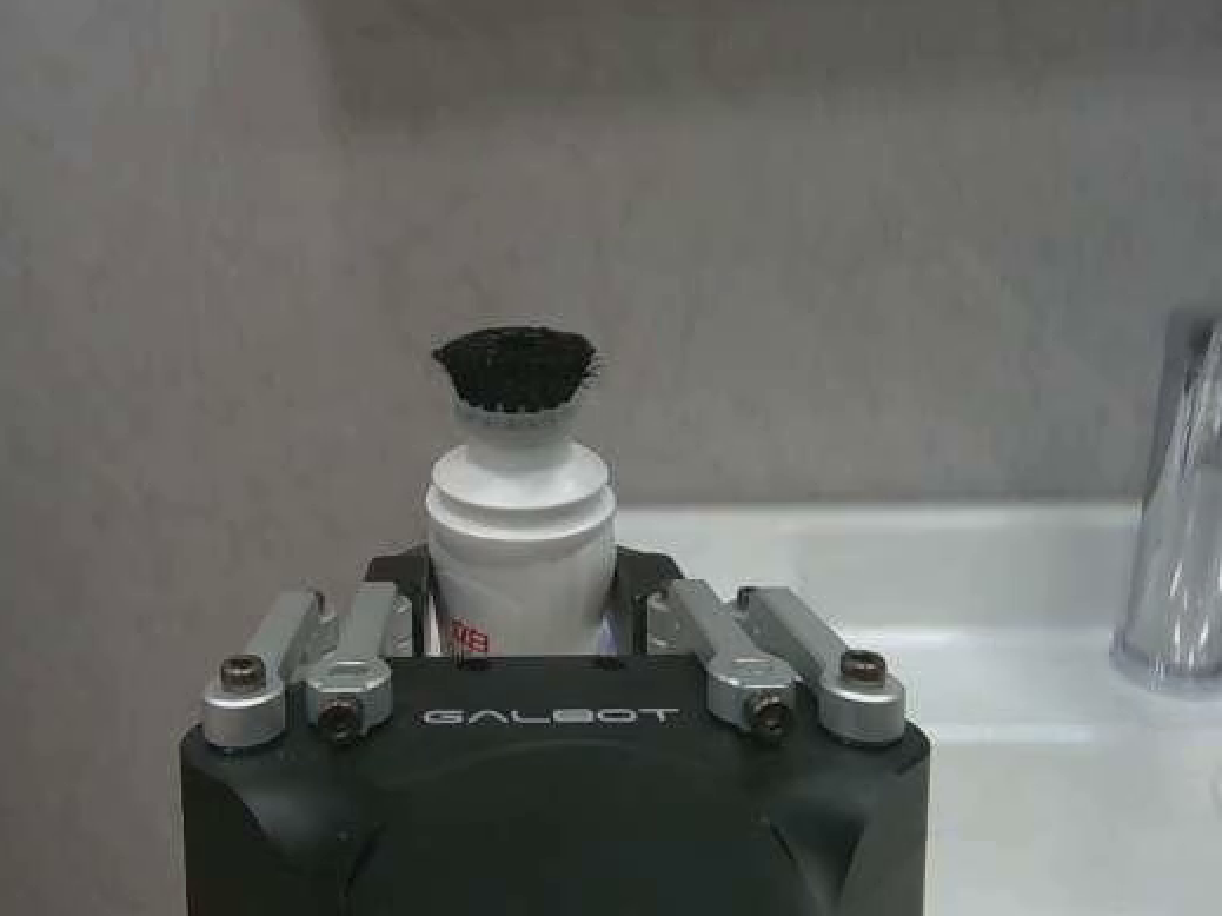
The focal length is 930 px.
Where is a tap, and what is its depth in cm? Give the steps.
Position in the image: (1166, 646)
Edges: (1166, 340), (1166, 691)
Span in the image = 691 - 340 = 351 px
True span ≈ 17.2 cm
Distance from the camera = focal length × true span / span in the image = 930 × 17.2 / 351 = 45.6 cm
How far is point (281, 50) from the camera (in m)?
0.529
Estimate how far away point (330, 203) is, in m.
0.544
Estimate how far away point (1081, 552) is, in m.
0.489
